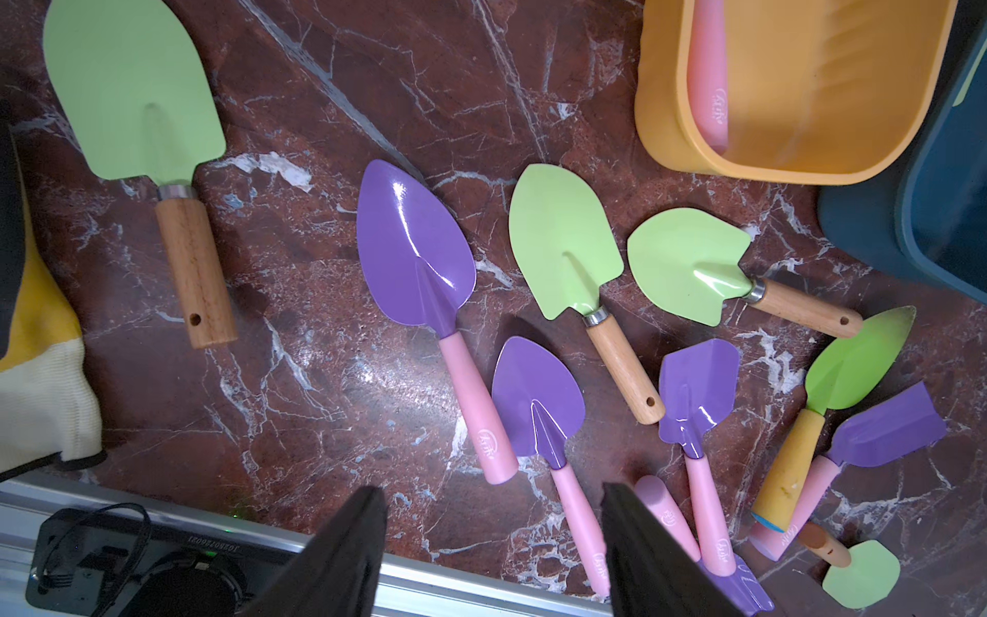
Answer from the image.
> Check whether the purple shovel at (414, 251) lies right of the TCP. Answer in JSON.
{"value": false}
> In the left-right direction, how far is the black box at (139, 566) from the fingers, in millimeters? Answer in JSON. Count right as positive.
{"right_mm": -243}
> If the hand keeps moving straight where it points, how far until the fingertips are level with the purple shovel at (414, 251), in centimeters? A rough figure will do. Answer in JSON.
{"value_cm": 16}
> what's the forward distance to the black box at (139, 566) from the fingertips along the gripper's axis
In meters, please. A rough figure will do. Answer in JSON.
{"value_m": 0.07}
